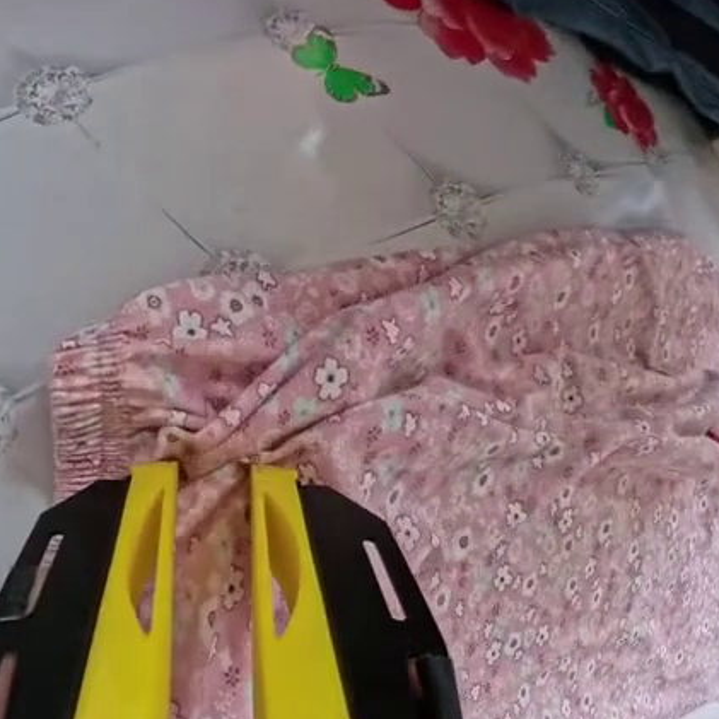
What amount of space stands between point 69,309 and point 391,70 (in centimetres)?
23.6

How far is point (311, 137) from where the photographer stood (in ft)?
0.822

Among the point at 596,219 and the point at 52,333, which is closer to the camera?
the point at 52,333

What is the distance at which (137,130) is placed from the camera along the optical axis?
0.209 metres

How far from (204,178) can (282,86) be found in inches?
2.98

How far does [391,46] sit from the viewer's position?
286 mm

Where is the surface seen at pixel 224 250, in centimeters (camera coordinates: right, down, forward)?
(-6.1, -5.3, 22.2)

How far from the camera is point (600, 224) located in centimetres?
35.2

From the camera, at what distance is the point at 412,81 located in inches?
11.34

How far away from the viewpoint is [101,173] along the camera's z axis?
20.0 centimetres

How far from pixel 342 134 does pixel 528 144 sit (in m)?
0.146

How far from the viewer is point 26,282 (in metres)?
0.179

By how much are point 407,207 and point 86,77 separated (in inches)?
7.12

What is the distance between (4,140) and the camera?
18.0 centimetres

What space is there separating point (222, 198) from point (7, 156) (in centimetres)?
10.6

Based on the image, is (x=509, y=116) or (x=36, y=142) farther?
(x=509, y=116)

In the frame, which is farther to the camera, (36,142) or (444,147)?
(444,147)

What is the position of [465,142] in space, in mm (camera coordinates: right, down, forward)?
(71, -137, 299)

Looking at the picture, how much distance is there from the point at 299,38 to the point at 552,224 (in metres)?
0.195

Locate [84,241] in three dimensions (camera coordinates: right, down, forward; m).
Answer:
(-0.119, -0.059, 0.193)

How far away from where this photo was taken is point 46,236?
0.185m
